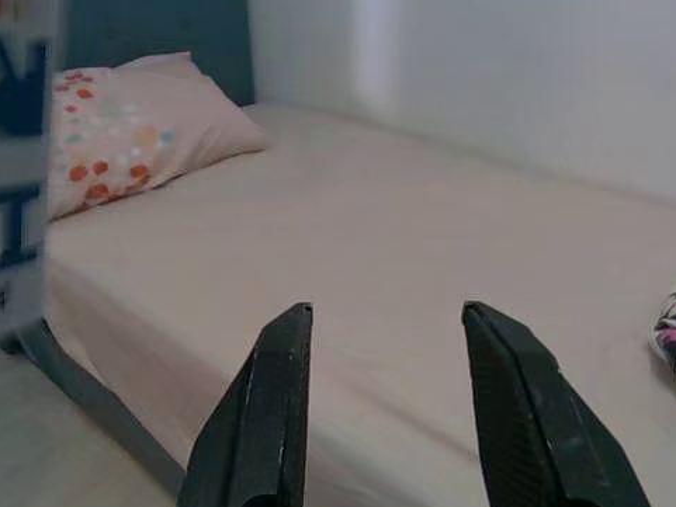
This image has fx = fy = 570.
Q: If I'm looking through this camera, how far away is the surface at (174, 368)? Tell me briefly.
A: From the viewpoint of this photo, the surface at (174, 368) is 76.2 cm away.
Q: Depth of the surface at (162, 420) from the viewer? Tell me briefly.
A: In camera coordinates, the surface at (162, 420) has a depth of 82.9 cm.
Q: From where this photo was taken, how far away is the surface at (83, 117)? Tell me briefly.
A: The surface at (83, 117) appears at a camera distance of 110.9 cm.
